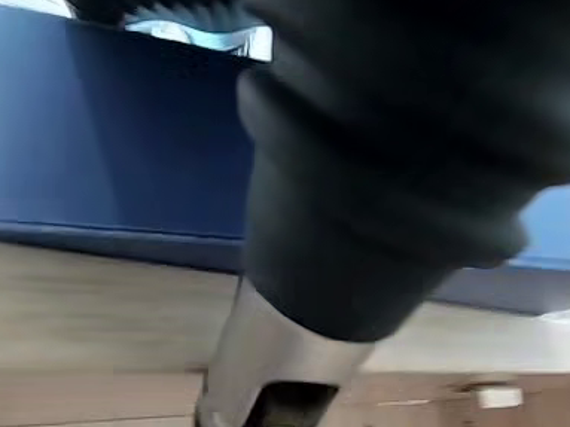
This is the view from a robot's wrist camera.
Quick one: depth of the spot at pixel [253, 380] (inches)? 3.3
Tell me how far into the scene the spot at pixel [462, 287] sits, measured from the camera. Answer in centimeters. 15.3
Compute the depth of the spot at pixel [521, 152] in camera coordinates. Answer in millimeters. 61
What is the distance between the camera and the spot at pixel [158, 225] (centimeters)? 9.8
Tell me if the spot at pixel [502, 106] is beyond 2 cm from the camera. yes
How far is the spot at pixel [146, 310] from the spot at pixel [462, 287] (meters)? 0.102
